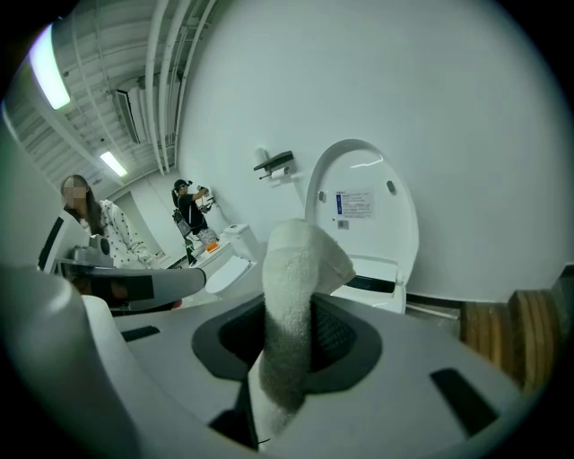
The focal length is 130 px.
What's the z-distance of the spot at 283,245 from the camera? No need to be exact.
Approximately 10cm.

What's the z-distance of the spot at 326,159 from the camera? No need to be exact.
Approximately 47cm.

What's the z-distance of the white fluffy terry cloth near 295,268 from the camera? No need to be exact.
Approximately 9cm.

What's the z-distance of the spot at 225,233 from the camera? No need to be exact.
Approximately 123cm.

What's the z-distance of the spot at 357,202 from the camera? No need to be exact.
Approximately 46cm.

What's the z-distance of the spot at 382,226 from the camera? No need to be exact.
Approximately 42cm.

